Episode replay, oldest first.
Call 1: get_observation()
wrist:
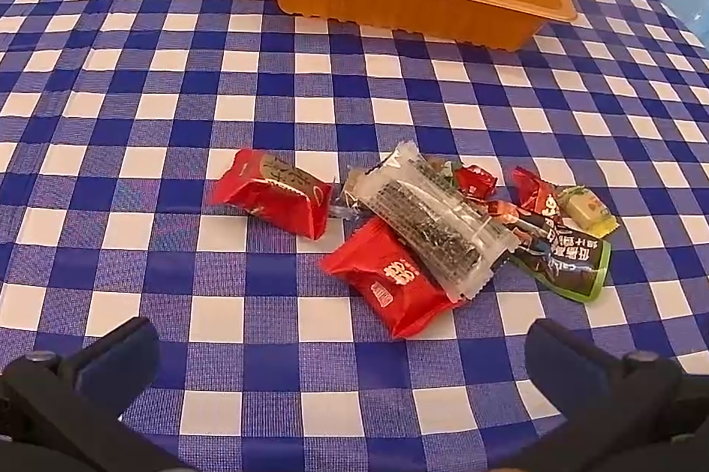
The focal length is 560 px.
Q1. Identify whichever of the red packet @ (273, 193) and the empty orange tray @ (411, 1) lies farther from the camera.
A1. empty orange tray

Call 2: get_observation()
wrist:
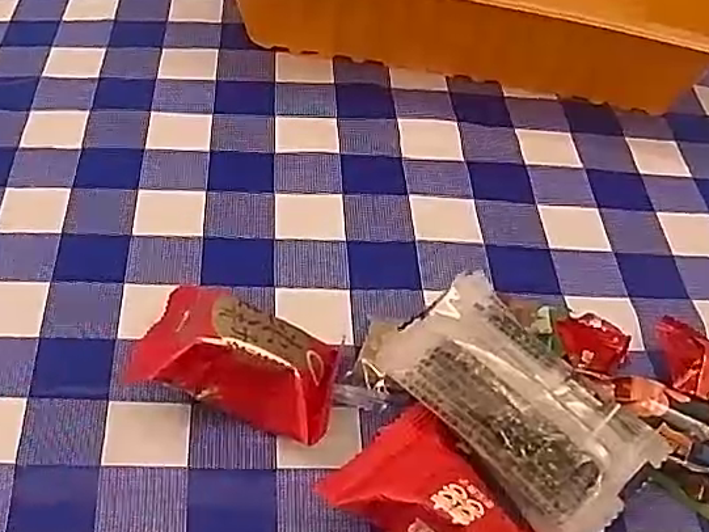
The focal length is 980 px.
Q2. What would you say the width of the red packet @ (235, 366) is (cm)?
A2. 3.5

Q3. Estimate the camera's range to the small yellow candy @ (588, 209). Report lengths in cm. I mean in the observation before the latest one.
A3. 34.4

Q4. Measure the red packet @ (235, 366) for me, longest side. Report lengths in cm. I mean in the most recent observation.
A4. 6.3

